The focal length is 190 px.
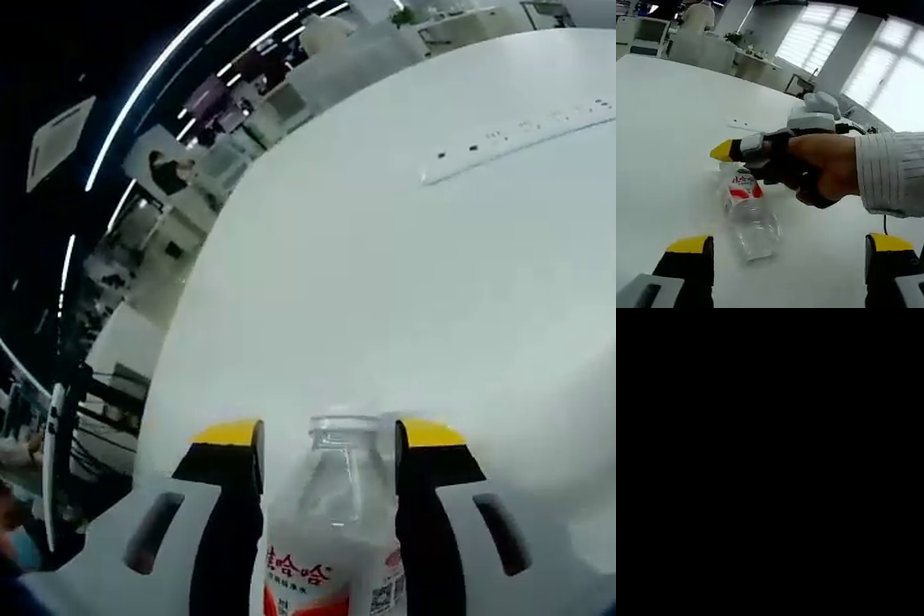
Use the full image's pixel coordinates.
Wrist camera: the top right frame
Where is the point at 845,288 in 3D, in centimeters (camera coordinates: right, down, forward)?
(11.5, 21.7, 22.1)

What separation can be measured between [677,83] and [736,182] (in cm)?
52.9

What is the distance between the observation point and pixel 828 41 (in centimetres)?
312.4

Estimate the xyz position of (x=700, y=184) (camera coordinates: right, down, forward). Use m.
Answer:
(-0.116, 0.050, 0.289)

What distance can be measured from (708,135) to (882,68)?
290.1cm

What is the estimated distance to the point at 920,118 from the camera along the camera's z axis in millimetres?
1818

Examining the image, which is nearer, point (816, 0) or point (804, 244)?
point (804, 244)

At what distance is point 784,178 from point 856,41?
3400mm

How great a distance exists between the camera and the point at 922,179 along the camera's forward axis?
13.0cm

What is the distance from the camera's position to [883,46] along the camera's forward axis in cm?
219.9

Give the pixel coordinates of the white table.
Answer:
(617, 149)

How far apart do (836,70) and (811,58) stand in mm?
822

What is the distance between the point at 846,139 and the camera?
0.606 ft

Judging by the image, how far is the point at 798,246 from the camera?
26.8 cm

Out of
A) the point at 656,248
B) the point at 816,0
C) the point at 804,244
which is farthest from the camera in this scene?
the point at 816,0

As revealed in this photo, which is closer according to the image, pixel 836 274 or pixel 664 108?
pixel 836 274

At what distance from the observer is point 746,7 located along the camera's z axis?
4437 millimetres

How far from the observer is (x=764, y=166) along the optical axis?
25.6cm
